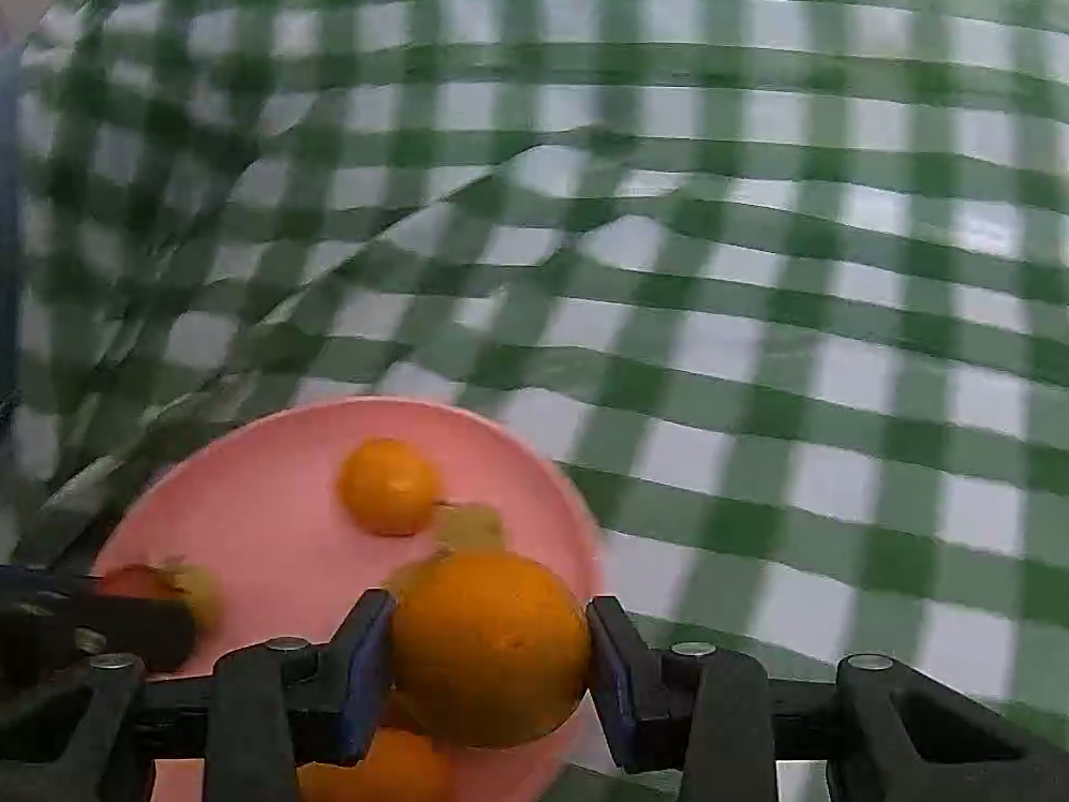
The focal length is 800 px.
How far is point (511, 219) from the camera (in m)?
0.424
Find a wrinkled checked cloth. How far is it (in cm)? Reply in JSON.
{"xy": [843, 124], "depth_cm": 39.1}
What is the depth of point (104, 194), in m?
0.402
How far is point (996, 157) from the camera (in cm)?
34.9
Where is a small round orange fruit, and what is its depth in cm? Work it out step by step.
Pixel: (390, 487)
Edges: (341, 469), (435, 506)
Apparent span = sqrt((435 - 341)^2 + (506 - 469)^2) = 101 px
Real span: about 3.9 cm
Depth = focal length * real span / apparent span = 800 * 3.9 / 101 = 30.9 cm
